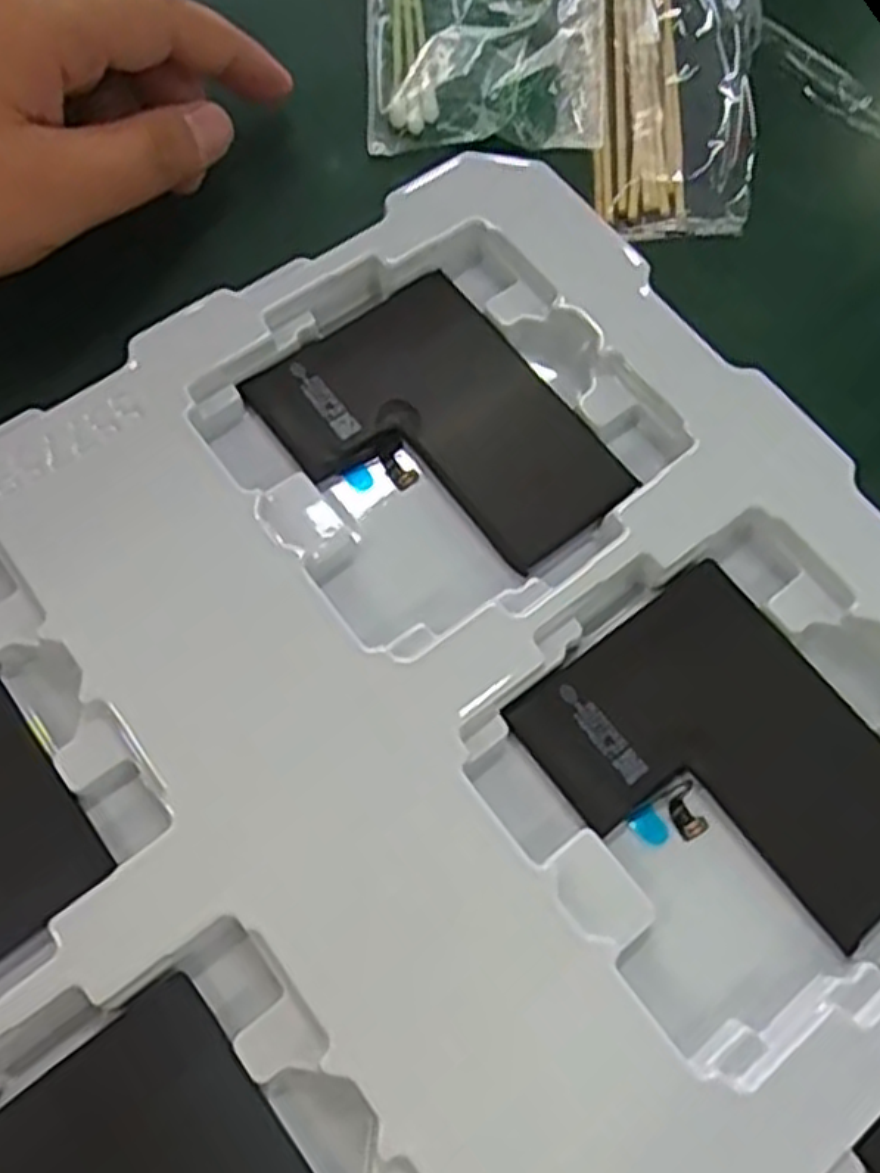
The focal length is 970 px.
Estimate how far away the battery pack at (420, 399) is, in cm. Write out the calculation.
Edge pixels: (335, 332), (548, 558)
True size ≈ 7.3 cm
Apparent size = √((548 - 335)² + (558 - 332)²) = 311 px
Depth = focal length × true size / apparent size = 970 × 7.3 / 311 = 22.8 cm
